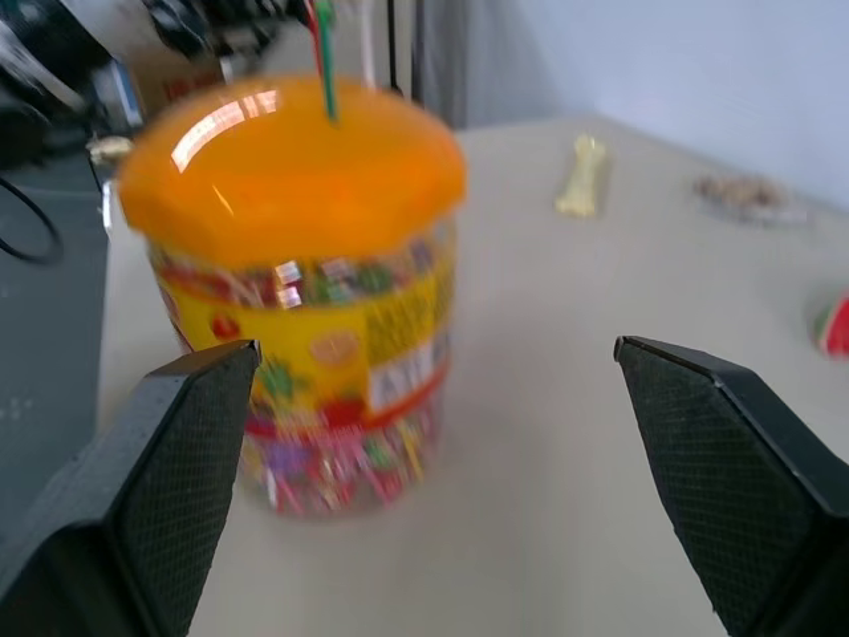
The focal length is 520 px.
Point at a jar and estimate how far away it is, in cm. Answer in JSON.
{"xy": [303, 284], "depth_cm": 19.2}
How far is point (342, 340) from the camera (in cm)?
20.8
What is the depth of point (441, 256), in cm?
22.0
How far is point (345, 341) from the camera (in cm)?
20.9
